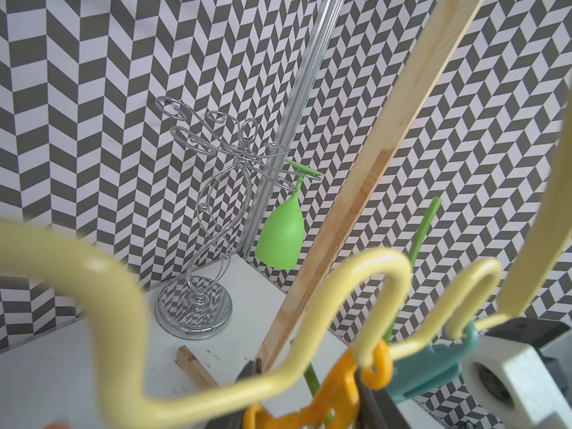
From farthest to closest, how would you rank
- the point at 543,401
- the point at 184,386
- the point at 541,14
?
the point at 541,14 → the point at 184,386 → the point at 543,401

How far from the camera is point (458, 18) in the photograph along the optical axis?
0.17 metres

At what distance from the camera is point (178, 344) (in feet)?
1.34

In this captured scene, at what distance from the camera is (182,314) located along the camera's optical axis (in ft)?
1.44

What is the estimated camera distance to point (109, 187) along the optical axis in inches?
13.45

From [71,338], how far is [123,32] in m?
0.39

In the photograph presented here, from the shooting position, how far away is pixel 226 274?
23.60 inches

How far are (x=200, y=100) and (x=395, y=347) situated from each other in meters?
0.41

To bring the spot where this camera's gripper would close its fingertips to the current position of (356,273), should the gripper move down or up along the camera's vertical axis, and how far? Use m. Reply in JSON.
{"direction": "up", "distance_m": 0.043}

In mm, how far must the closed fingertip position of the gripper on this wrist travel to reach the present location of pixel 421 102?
190

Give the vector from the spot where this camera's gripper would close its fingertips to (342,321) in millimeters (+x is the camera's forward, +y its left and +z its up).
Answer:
(534, -150, -216)

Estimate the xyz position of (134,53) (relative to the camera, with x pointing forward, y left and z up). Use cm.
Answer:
(29.3, 17.3, 17.2)

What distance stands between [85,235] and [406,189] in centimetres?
57.4

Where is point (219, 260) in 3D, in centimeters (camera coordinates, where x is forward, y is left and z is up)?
(62.8, 17.1, -11.7)

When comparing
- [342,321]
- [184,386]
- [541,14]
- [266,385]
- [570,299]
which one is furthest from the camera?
[342,321]

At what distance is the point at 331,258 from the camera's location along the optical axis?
240 millimetres

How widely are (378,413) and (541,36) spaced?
1.983ft

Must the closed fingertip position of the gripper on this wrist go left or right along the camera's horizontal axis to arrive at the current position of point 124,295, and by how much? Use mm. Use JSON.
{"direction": "left", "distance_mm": 32}

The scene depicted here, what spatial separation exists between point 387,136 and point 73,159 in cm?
34.6

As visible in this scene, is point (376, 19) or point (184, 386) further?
point (376, 19)

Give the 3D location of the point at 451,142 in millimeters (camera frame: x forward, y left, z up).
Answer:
(465, -323, 130)

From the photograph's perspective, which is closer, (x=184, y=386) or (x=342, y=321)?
(x=184, y=386)

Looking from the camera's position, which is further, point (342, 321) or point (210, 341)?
point (342, 321)

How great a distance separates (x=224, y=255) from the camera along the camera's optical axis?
65.6 centimetres

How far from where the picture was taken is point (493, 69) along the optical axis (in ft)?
1.39

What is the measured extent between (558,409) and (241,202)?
58.9 centimetres

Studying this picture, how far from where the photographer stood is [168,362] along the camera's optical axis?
38.1cm
